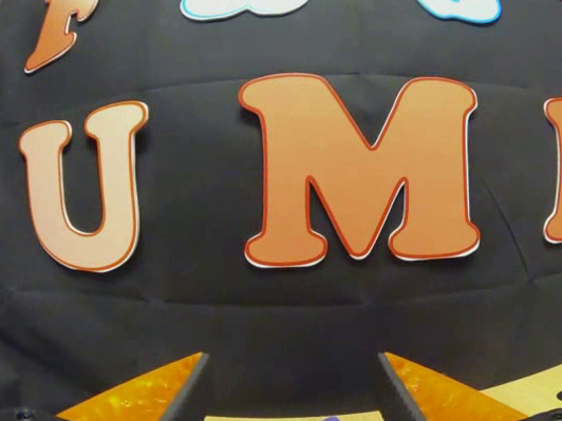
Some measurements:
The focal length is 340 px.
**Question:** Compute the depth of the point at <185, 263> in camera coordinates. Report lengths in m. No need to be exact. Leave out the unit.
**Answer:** 0.55

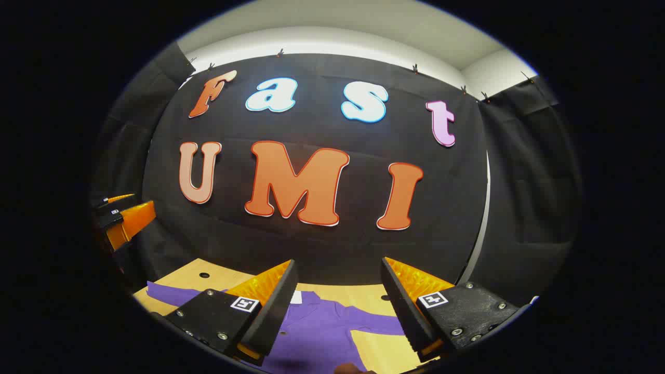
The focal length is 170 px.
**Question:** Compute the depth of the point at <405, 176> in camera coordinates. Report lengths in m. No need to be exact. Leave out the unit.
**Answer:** 0.60

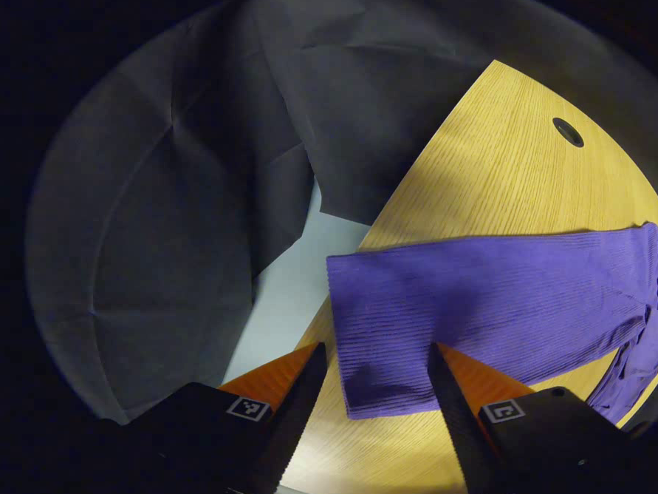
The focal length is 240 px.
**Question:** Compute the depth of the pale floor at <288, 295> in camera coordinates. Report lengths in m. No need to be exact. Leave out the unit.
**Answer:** 0.83

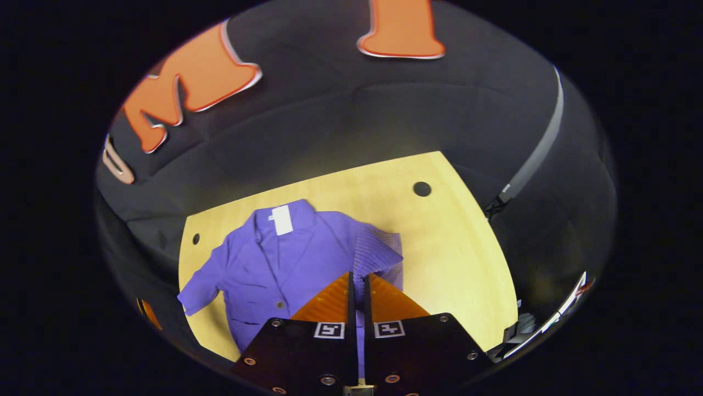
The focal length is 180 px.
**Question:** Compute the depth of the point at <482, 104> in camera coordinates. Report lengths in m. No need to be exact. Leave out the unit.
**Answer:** 0.30

